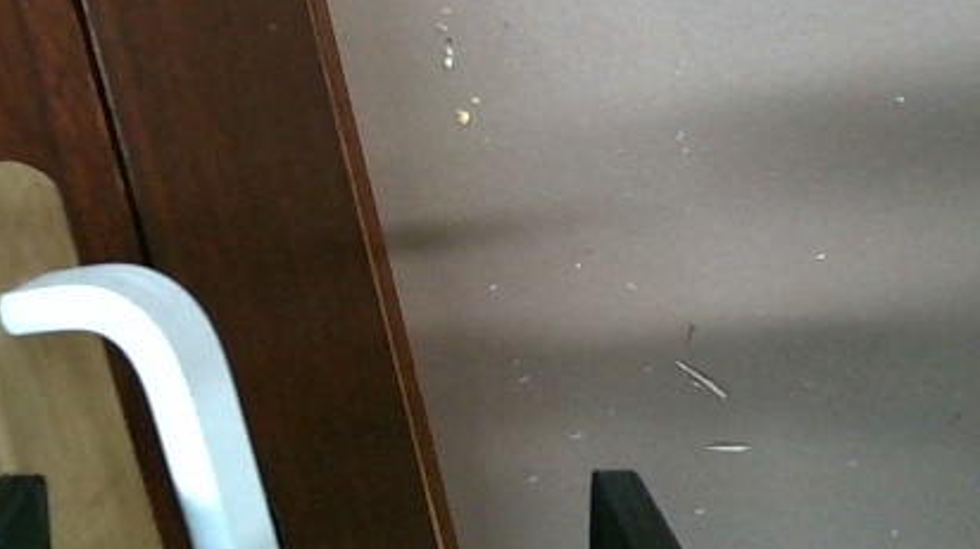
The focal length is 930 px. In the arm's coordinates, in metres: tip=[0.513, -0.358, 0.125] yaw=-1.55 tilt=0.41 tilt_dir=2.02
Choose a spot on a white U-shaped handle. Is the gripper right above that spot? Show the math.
White U-shaped handle: at (181, 459)
Going straight down, the gripper lands at: (320, 508)
Error right in the image ~ -0.013 m
Error up in the image ~ 0.020 m
Image right, in the arm's axes = (cos(yaw), sin(yaw)) = (cos(-1.55), sin(-1.55)) = (0.021, -1.000)
Image up, in the arm's axes = (-sin(yaw), cos(yaw)) = (1.000, 0.021)
Move = error right * image right + error up * image up = -0.013 * (0.021, -1.000) + 0.020 * (1.000, 0.021) = (0.020, 0.013) m
New position = tip + move = (0.513, -0.358) + (0.020, 0.013) = (0.533, -0.345) m
Distance to move = sqrt(0.020**2 + 0.013**2) = 0.024 m
Lined up (within 0.02 m)? 0.024 >= 0.02, so no
